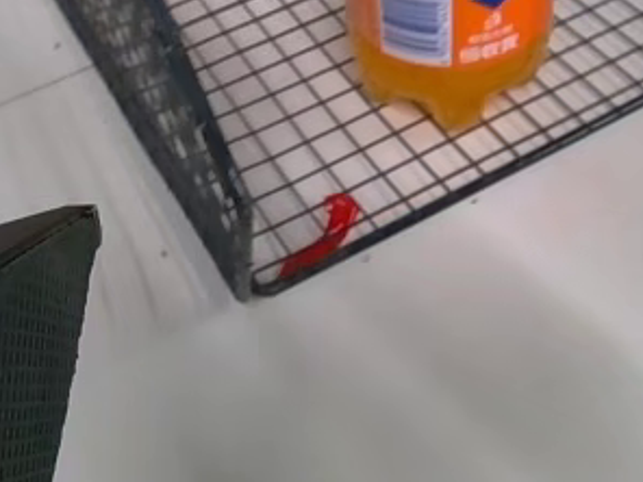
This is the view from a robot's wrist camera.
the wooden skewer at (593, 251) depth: wooden skewer not found
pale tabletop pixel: (487, 463)
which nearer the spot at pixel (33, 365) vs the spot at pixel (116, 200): the spot at pixel (33, 365)
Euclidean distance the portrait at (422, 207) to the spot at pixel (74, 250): not visible
